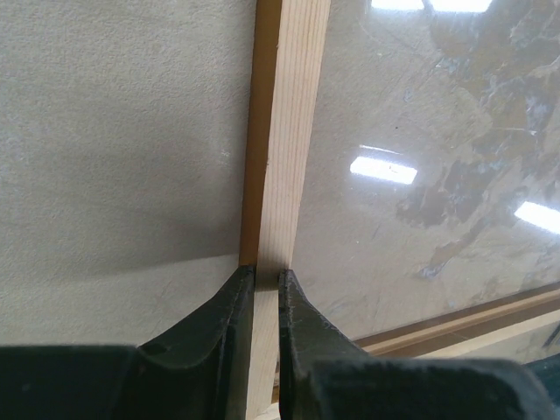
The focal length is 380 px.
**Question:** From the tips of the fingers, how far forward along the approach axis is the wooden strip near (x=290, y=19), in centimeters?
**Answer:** 3.7 centimeters.

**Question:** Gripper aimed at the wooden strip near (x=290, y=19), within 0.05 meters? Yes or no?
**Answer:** No.

